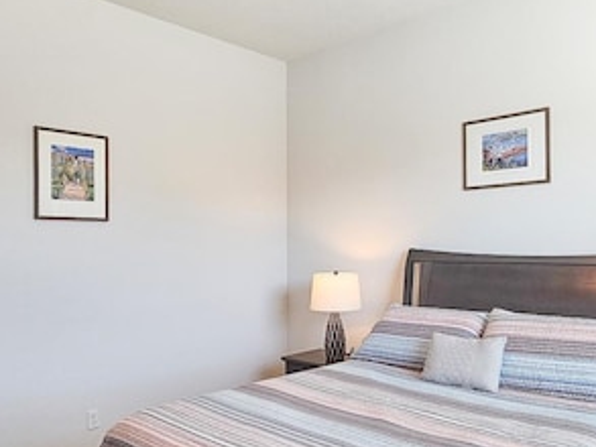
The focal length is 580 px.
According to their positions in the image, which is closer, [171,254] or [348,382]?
[348,382]

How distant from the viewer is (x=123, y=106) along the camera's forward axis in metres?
3.61

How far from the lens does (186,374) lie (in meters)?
3.90

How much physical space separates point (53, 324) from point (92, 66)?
150 centimetres

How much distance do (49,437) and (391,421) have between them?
2157 millimetres

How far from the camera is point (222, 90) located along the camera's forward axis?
13.7 feet

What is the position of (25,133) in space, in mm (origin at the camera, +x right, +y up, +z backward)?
(-1458, 485, -3216)

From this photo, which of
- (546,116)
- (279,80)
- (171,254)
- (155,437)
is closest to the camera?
(155,437)

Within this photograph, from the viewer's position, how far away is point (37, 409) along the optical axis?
127 inches

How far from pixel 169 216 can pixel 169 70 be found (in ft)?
3.14

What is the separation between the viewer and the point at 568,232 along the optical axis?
3.02 meters

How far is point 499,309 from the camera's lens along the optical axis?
3039 mm

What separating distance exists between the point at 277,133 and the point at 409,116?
1186 mm

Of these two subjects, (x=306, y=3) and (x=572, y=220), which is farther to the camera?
(x=306, y=3)

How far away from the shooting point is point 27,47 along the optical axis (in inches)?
127

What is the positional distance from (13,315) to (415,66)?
9.16 feet

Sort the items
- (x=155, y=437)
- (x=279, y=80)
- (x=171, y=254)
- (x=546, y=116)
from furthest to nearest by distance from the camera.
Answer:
(x=279, y=80)
(x=171, y=254)
(x=546, y=116)
(x=155, y=437)

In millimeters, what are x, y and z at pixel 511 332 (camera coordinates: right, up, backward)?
(995, -505, -2645)

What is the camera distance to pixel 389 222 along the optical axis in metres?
3.86

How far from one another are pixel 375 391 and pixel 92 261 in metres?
1.91

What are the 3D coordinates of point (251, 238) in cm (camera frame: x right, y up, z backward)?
(-34, -12, -433)

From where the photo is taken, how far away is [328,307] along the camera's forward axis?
3601mm

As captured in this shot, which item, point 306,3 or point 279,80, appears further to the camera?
point 279,80
